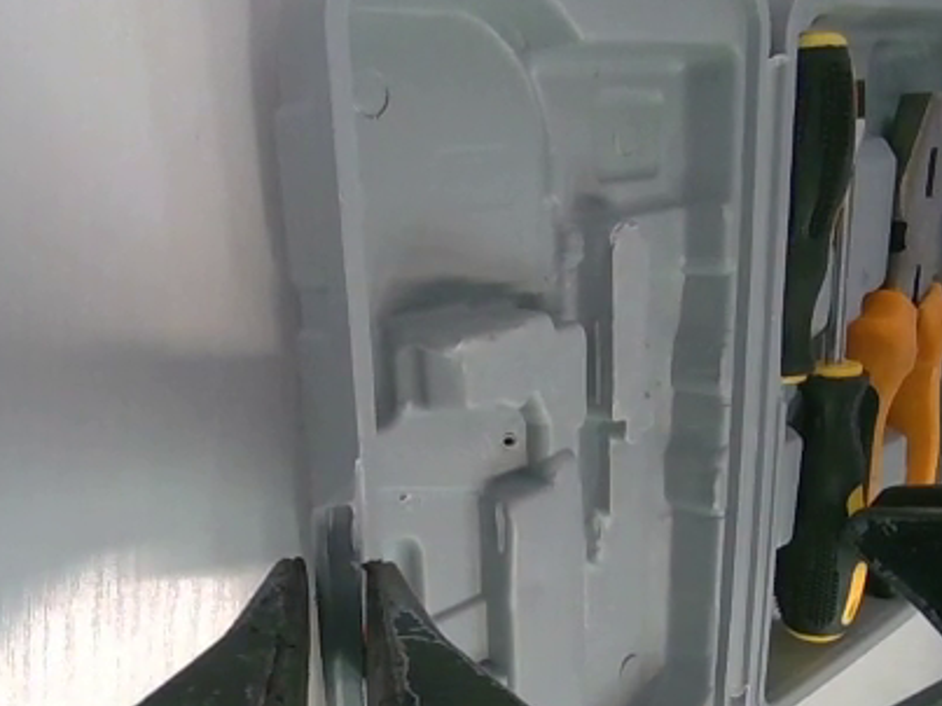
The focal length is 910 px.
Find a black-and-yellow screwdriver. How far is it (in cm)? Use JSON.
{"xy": [821, 573], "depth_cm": 26.0}
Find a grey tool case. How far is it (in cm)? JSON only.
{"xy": [536, 132], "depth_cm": 18.4}
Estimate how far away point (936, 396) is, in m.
0.288
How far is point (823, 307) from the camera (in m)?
0.235
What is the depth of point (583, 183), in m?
0.196
